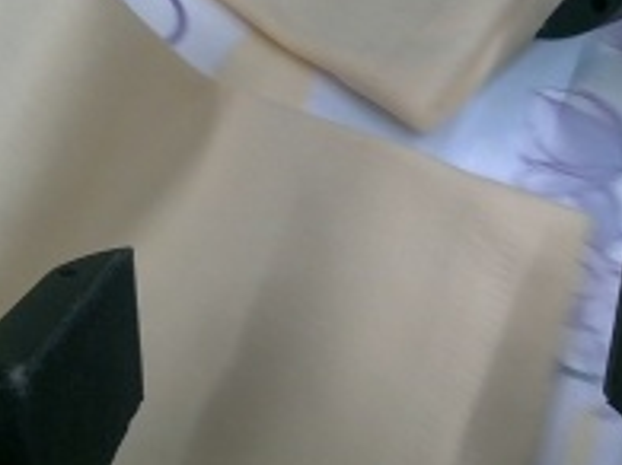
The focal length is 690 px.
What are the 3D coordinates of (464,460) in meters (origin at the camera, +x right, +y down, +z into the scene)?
(0.028, 0.042, 0.125)

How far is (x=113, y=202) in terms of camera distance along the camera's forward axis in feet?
0.399

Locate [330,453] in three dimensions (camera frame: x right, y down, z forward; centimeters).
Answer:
(0.4, 4.1, 12.6)

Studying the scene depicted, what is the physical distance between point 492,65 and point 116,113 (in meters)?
0.080

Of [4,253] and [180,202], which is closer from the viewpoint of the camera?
[4,253]

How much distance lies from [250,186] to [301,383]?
0.136 feet

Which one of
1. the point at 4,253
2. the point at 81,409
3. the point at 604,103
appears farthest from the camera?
the point at 604,103

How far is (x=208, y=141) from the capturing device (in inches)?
5.62

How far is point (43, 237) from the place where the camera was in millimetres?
110

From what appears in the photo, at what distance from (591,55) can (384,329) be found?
7.7cm

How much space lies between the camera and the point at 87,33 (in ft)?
0.387

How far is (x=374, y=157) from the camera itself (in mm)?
144

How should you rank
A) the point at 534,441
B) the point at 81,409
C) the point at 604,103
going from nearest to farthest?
the point at 81,409
the point at 534,441
the point at 604,103

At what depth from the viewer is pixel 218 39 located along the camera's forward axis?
0.504ft

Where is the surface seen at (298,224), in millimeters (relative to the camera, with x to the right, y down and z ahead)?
(-3, -2, 140)

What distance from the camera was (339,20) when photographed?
153 mm

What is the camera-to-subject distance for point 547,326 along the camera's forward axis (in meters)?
0.133

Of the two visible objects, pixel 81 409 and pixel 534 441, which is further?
pixel 534 441

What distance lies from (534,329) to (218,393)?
0.062 m

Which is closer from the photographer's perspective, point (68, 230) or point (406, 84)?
point (68, 230)

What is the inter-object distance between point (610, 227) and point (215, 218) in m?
0.080

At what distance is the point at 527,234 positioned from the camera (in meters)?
0.139

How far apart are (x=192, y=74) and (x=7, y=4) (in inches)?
1.63
